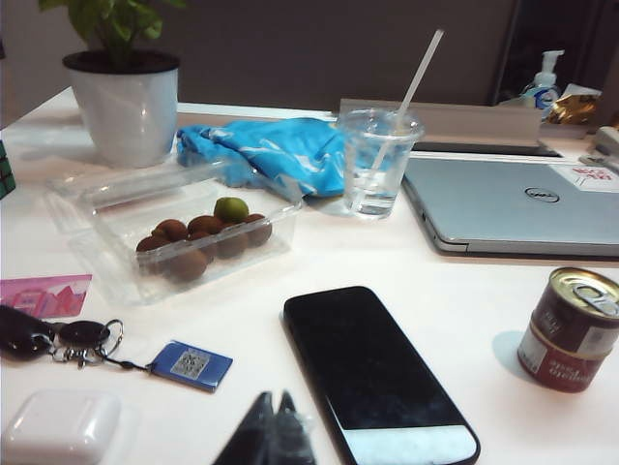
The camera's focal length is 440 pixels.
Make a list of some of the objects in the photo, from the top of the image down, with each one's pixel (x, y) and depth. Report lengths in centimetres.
white plant pot: [130, 118]; 53.2 cm
clear plastic cup: [378, 147]; 45.2 cm
blue plastic bag: [309, 151]; 60.1 cm
silver Dell laptop: [462, 205]; 50.8 cm
clear plastic fruit container: [120, 211]; 47.7 cm
brown round fruit: [212, 225]; 41.5 cm
brown round fruit: [172, 230]; 40.5 cm
brown round fruit: [260, 235]; 39.9 cm
brown round fruit: [233, 246]; 38.2 cm
brown round fruit: [210, 250]; 36.7 cm
brown round fruit: [149, 263]; 33.1 cm
brown round fruit: [189, 265]; 36.5 cm
pink card: [54, 295]; 35.5 cm
tomato paste can: [577, 310]; 28.3 cm
black car key: [78, 334]; 31.3 cm
blue key tag: [178, 361]; 30.3 cm
tomato paste can: [556, 368]; 30.5 cm
black smartphone: [379, 399]; 28.1 cm

